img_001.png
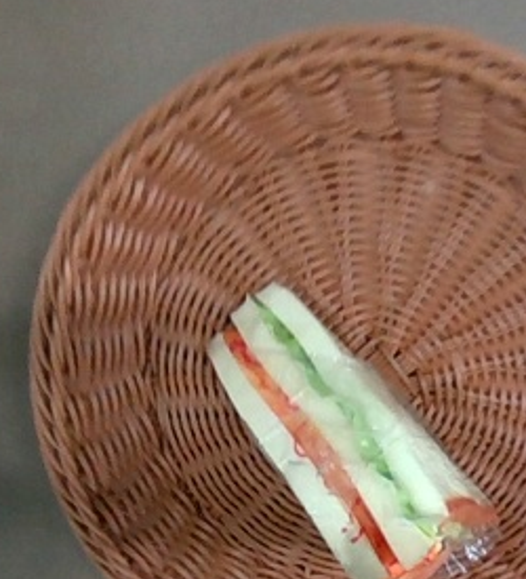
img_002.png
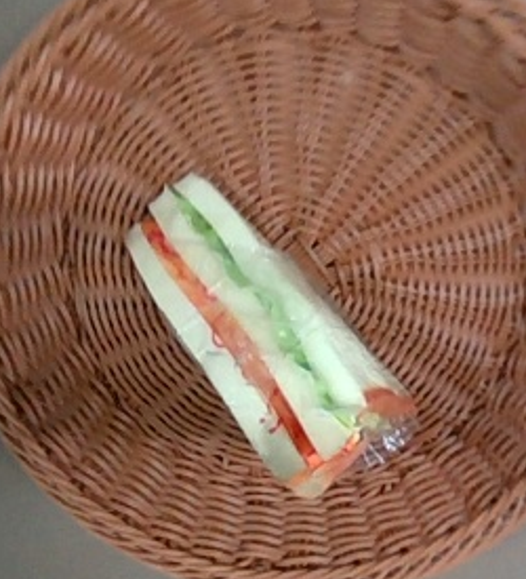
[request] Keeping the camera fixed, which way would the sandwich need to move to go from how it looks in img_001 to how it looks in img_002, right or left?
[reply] left
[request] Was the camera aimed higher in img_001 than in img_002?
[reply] yes
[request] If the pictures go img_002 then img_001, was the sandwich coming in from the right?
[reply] no
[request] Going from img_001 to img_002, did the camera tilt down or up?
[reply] down
